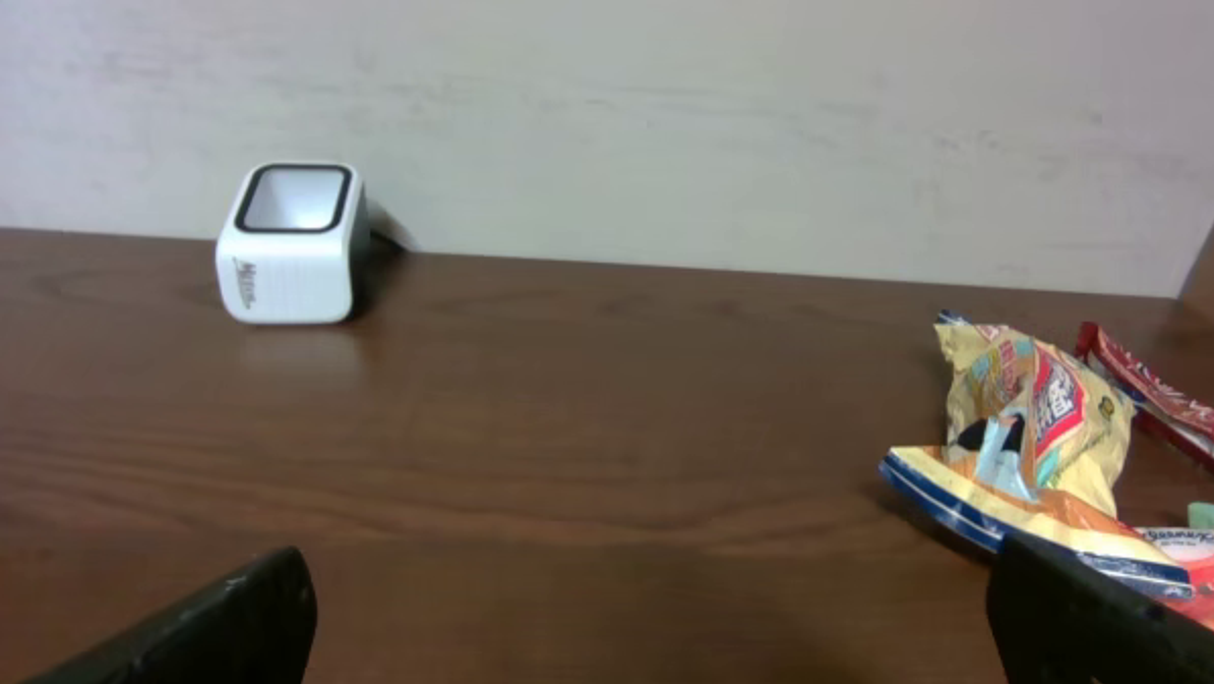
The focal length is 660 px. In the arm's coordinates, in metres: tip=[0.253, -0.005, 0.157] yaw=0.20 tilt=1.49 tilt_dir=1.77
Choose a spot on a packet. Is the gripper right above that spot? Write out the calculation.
Packet: at (1023, 469)
Where the gripper would land: below the image
Gap right in the image ≈ 0.191 m
Gap up in the image ≈ 0.191 m
Image right, in the arm's axes = (cos(yaw), sin(yaw)) = (cos(0.20), sin(0.20)) = (0.980, 0.199)
Image up, in the arm's axes = (-sin(yaw), cos(yaw)) = (-0.199, 0.980)
Move = gap right × image right + gap up × image up = 0.191 × (0.980, 0.199) + 0.191 × (-0.199, 0.980) = (0.149, 0.225) m
Target = tip + move = (0.253, -0.005) + (0.149, 0.225) = (0.402, 0.220) m
Distance to move = √(0.149² + 0.225²) = 0.270 m
Lined up (within 0.02 m)? 0.270 ≥ 0.02, so no
